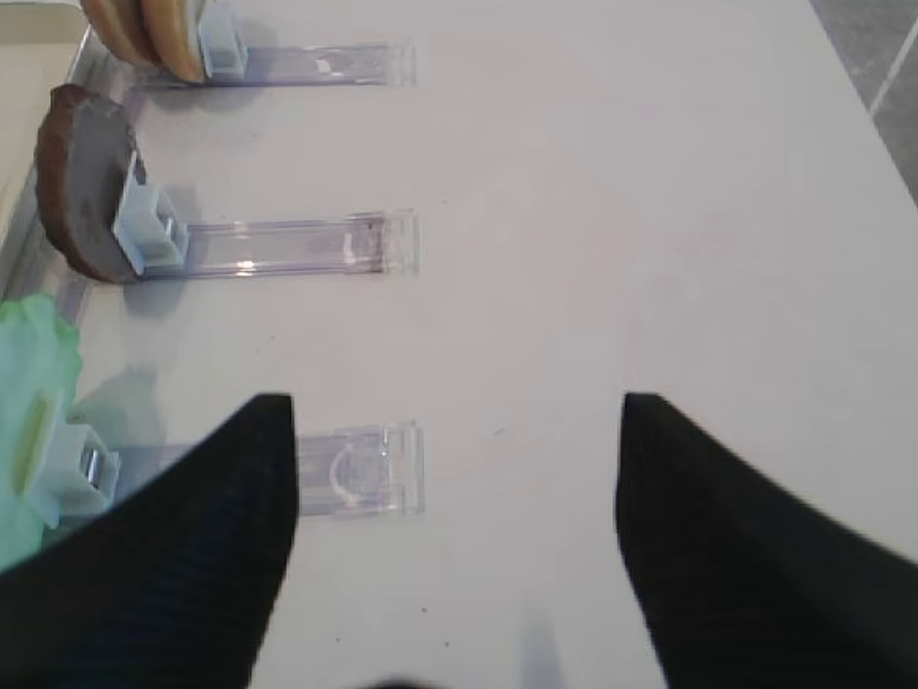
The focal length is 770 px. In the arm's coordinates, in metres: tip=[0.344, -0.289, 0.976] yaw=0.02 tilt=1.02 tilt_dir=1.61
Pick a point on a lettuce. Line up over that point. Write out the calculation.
Lettuce: at (3, 420)
Going straight down, the gripper lands at: (464, 682)
Gap right in the image: about -0.159 m
Gap up in the image: about 0.069 m
Image right, in the arm's axes = (cos(yaw), sin(yaw)) = (cos(0.02), sin(0.02)) = (1.000, 0.020)
Image up, in the arm's axes = (-sin(yaw), cos(yaw)) = (-0.020, 1.000)
Move = gap right * image right + gap up * image up = -0.159 * (1.000, 0.020) + 0.069 * (-0.020, 1.000) = (-0.160, 0.066) m
Target = tip + move = (0.344, -0.289) + (-0.160, 0.066) = (0.184, -0.223) m
Distance to move = sqrt((-0.160)^2 + 0.066^2) = 0.173 m
Lined up before the move (within 0.02 m)? 0.173 >= 0.02, so no
